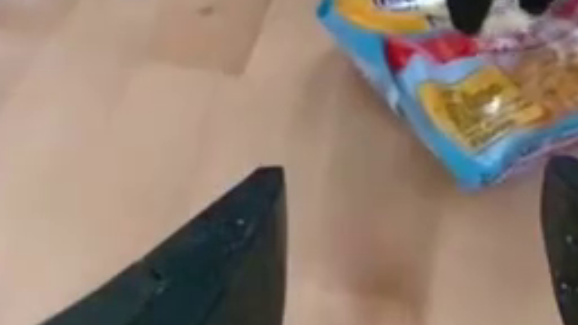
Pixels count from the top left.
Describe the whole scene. A shiny, mostly blue packet with red and yellow areas lies on a light wood-look surface at the upper right. Two dark gripper fingers reach in from the lower part of the view, and more dark tips are visible over the packet at the top edge. The picture is somewhat blurry.
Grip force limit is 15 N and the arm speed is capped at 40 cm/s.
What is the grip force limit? 15 N
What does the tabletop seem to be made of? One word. Wood
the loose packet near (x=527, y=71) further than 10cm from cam Yes.
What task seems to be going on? Handling a food packet
